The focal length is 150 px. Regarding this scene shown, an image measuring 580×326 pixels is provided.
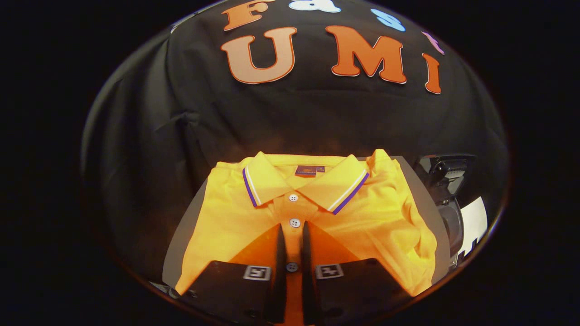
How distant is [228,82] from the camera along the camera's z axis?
50.6cm

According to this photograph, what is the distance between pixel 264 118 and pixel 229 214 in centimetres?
57.7

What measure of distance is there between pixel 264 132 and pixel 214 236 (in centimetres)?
62.7

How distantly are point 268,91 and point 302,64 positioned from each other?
0.20 meters

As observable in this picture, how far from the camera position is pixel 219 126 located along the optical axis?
65.9cm

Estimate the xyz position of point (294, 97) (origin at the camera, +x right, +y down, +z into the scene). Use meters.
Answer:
(0.002, -0.347, 0.556)

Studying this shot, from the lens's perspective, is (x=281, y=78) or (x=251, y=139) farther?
(x=251, y=139)

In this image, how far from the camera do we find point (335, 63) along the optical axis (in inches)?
16.69

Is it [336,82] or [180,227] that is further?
[336,82]

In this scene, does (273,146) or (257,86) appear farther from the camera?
(273,146)

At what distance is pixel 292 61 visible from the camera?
43.6cm

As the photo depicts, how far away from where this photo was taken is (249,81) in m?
0.51

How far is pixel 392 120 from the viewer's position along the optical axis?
57.5cm

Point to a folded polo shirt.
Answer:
(371,218)

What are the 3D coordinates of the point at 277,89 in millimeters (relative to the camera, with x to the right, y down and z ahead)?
(-66, -379, 535)

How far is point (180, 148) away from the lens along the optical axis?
0.54m

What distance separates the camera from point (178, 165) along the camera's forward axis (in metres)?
0.56

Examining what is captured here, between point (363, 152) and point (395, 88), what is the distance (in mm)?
431
